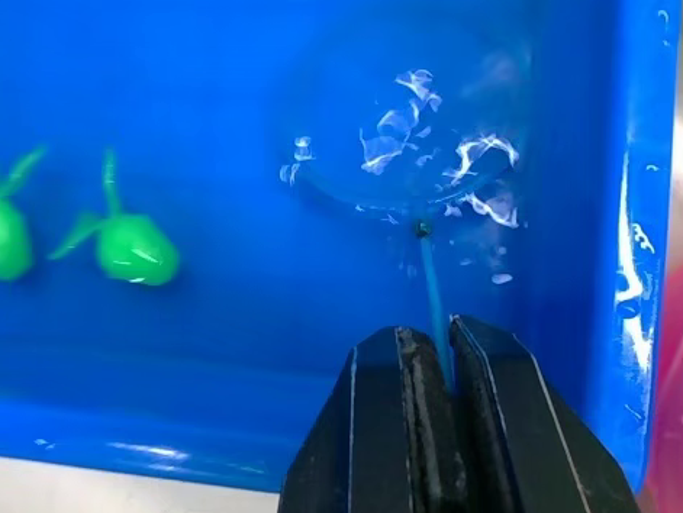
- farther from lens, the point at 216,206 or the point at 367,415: the point at 216,206
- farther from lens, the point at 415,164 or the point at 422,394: the point at 415,164
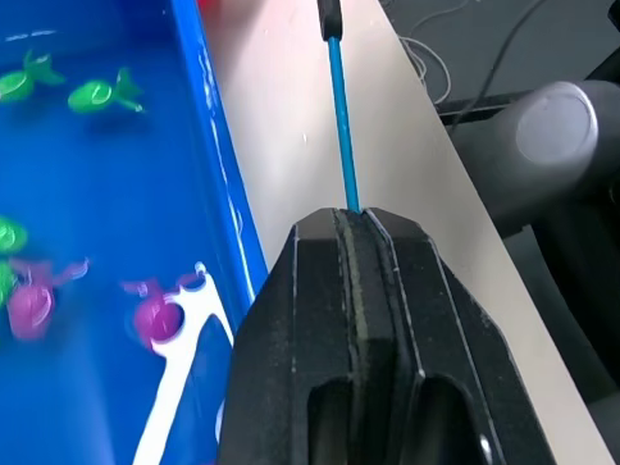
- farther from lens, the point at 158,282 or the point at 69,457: the point at 158,282
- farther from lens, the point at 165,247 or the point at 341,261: the point at 165,247
